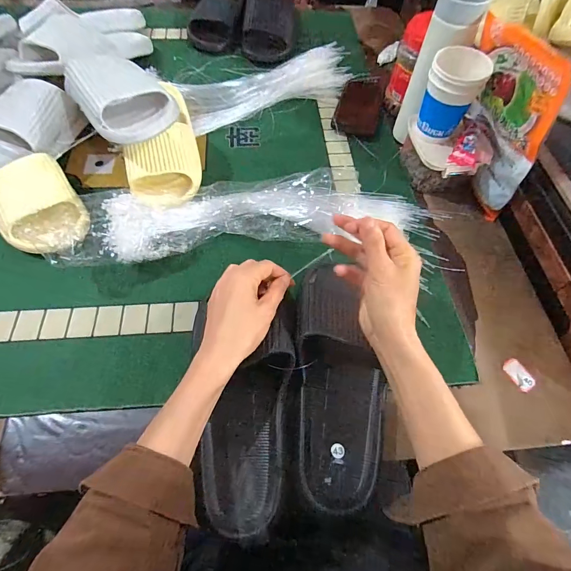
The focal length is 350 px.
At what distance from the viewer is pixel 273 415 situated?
0.351m

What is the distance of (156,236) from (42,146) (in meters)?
0.229

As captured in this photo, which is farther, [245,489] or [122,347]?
[122,347]

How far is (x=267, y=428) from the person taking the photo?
0.348 meters

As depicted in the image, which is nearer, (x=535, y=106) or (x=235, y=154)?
(x=535, y=106)

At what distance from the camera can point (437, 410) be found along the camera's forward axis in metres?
0.293

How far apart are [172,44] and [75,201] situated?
1.603 feet

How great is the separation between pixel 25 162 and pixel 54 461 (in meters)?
0.373

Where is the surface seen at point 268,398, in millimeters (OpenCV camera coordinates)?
(-18, 118, 361)

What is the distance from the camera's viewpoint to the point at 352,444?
0.354m

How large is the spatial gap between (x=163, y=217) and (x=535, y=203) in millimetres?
502

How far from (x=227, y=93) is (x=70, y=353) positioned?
50.2 cm

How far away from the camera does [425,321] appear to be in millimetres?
434

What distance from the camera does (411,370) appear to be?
0.997 ft

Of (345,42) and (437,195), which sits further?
(345,42)

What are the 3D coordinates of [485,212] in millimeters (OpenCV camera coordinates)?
(308, -113, 534)

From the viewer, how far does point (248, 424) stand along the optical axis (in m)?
0.349

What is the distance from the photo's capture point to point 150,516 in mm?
260

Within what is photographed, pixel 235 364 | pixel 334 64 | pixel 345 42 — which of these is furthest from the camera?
pixel 345 42

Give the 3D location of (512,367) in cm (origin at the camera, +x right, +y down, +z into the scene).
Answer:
(27.0, 9.7, 41.2)

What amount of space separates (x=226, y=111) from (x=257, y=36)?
202 mm

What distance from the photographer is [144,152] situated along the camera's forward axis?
487 mm

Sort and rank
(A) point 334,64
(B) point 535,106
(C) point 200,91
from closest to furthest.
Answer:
(B) point 535,106
(C) point 200,91
(A) point 334,64
